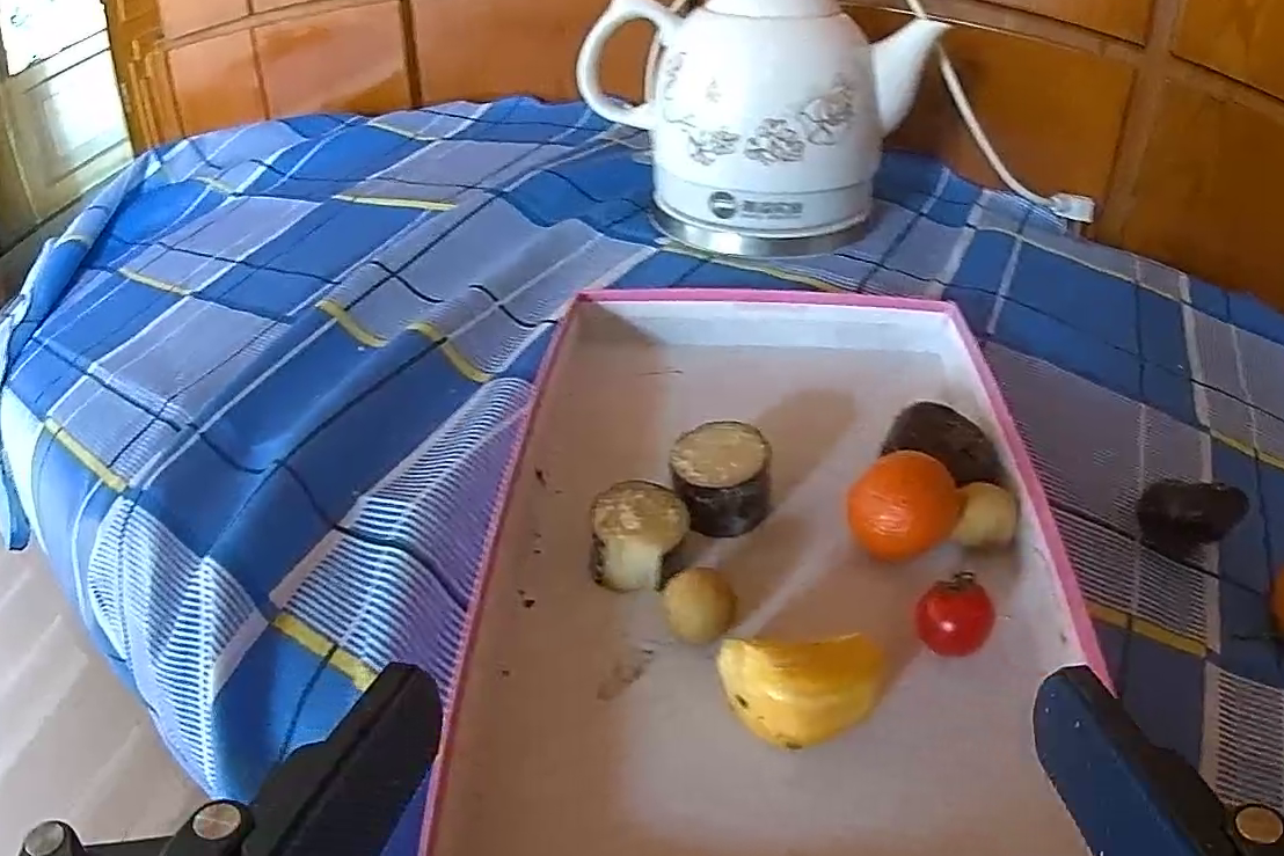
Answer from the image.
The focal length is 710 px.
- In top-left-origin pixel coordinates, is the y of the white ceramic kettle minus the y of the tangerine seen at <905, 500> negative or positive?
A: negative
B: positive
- A: negative
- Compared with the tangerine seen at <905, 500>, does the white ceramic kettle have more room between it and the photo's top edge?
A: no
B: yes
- A: no
